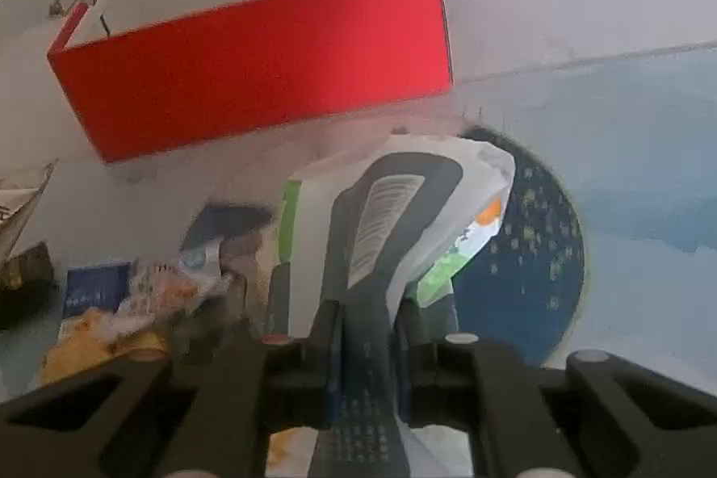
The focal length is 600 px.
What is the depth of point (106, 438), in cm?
6.2
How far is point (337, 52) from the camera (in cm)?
40.5
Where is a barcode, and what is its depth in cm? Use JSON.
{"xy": [391, 194], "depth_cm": 14.2}
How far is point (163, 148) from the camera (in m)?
0.447
